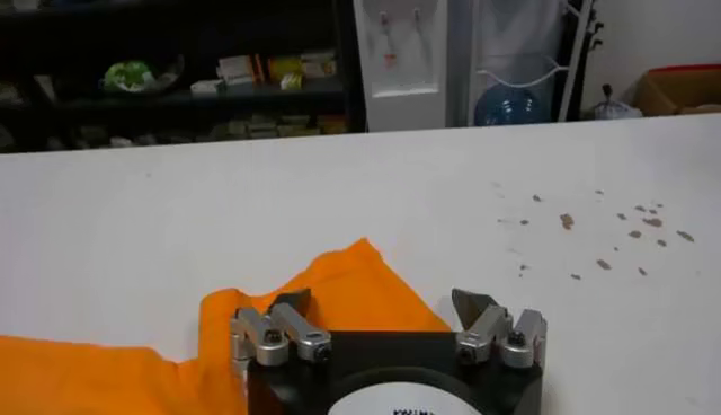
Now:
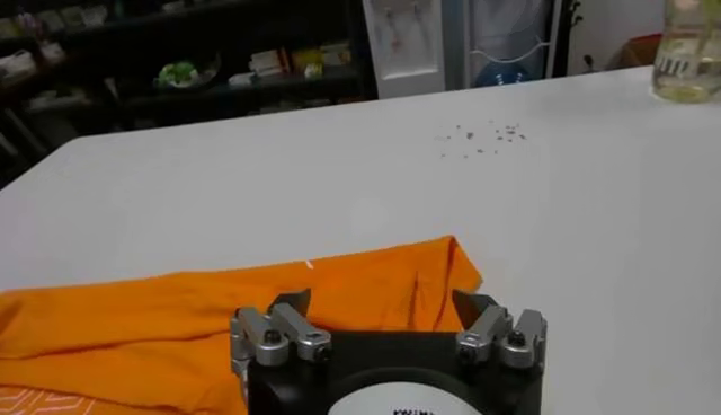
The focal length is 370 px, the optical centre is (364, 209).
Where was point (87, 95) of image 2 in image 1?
[19, 94]
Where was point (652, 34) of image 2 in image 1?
[677, 65]
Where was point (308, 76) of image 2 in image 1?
[284, 87]
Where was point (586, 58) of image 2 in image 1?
[605, 87]
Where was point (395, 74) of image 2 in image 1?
[388, 93]
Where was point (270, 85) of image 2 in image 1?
[240, 95]
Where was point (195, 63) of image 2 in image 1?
[150, 65]
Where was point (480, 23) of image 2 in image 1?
[485, 40]
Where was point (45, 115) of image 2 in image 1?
out of view
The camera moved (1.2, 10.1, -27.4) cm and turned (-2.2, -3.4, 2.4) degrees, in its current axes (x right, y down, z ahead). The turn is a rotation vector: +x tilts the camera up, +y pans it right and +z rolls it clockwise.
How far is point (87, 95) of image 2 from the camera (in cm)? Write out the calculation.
In image 1: (19, 94)
Lens distortion: small
Without the rotation = (19, 94) rotated by (2.2, 3.4, -2.4) degrees = (50, 98)
Shift in x = 50 - 87 = -37 px
Pixels from centre = 50 - 364 = -314 px
Depth = (focal length · move right - pixels from centre · move ahead) / shift = (370 · 1.2 - (-314) · (-27.4)) / (-37) = (444 - 8603.6) / (-37) = -8159.6 / (-37) = 220.5 cm
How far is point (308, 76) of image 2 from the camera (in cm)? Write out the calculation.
In image 1: (284, 87)
Lens distortion: small
Without the rotation = (284, 87) rotated by (2.2, 3.4, -2.4) degrees = (300, 76)
Shift in x = 300 - 308 = -8 px, too small to triangulate
Depth by eye ≈ 176.2 cm
